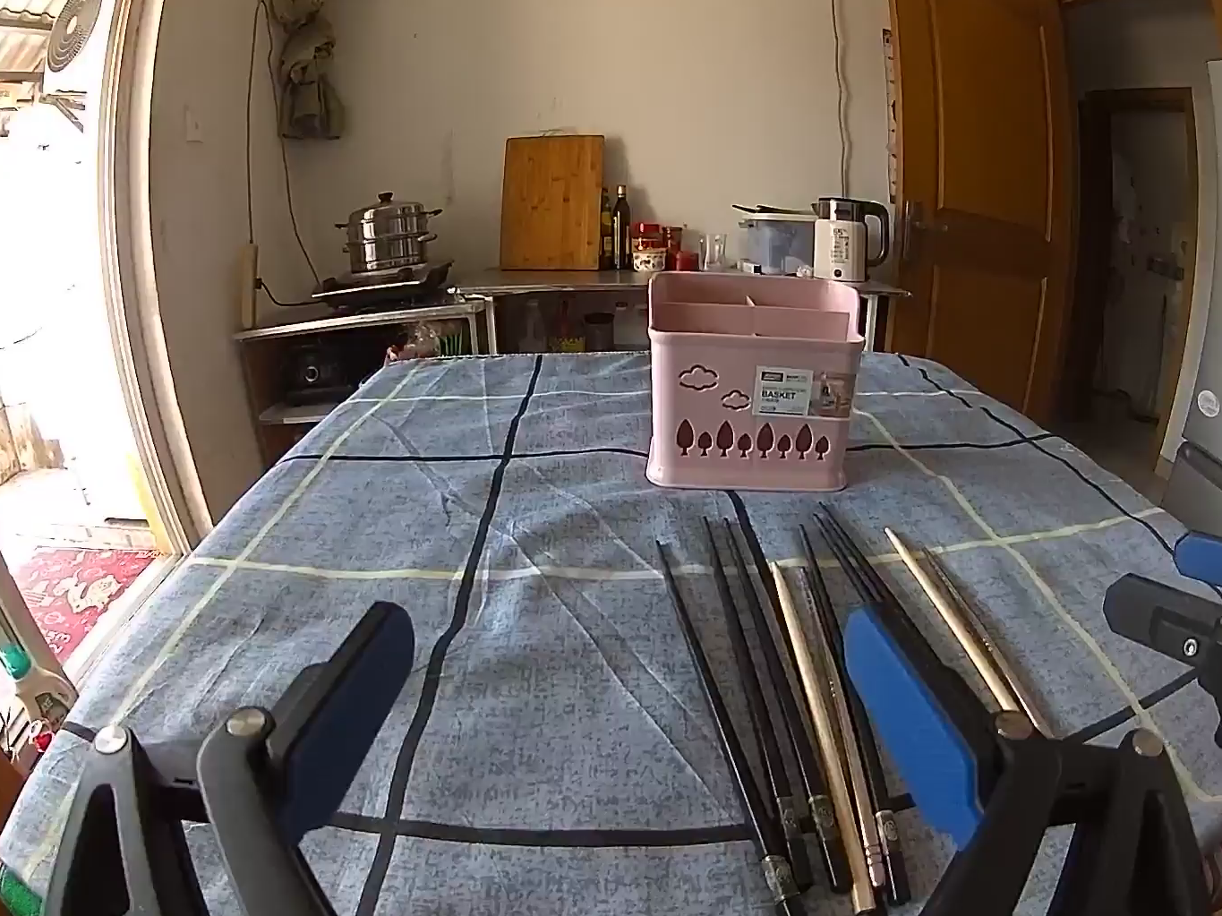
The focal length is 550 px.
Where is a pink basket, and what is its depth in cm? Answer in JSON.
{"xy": [755, 358], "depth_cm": 34.8}
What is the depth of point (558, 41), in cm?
139.5
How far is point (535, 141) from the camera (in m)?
1.501
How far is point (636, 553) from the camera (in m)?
0.310
